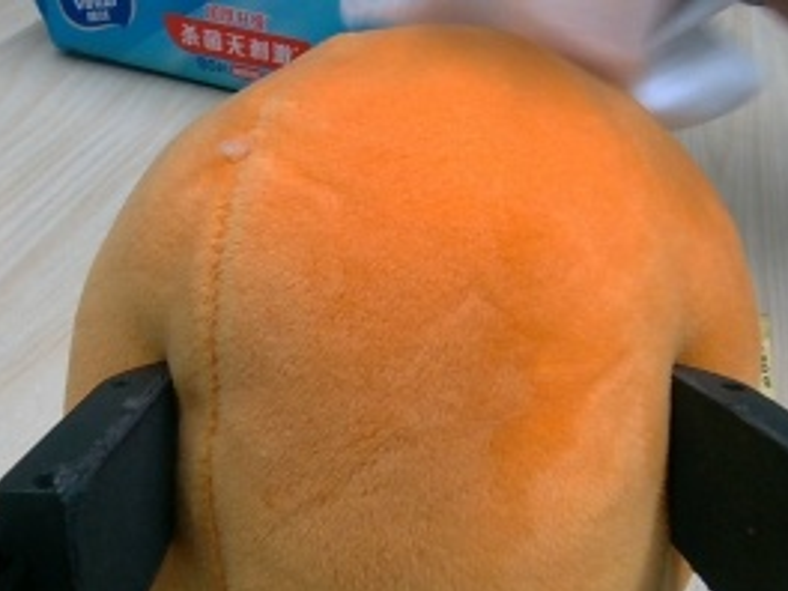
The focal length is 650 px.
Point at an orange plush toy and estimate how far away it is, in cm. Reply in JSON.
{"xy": [413, 371], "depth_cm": 7.3}
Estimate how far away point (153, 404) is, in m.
0.076
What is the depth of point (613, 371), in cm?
7.8
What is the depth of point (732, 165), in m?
0.273
